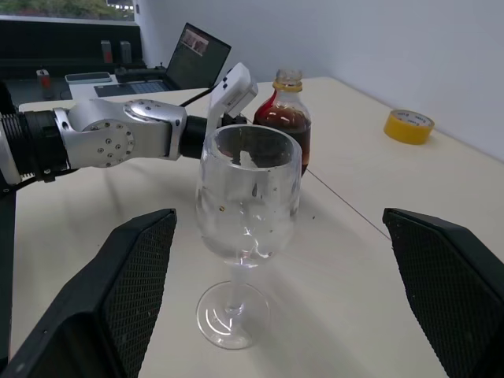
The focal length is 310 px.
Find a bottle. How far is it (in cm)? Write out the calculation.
Pixel: (285, 118)
Edge pixels: (253, 120), (311, 122)
Span in pixels = √((311 − 253)² + (122 − 120)²) = 58 px
True span ≈ 6.3 cm
Distance from the camera = focal length × true span ÷ span in pixels = 310 × 6.3 ÷ 58 = 33.7 cm
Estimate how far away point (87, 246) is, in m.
0.319
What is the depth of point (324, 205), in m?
0.422
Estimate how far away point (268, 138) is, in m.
0.207
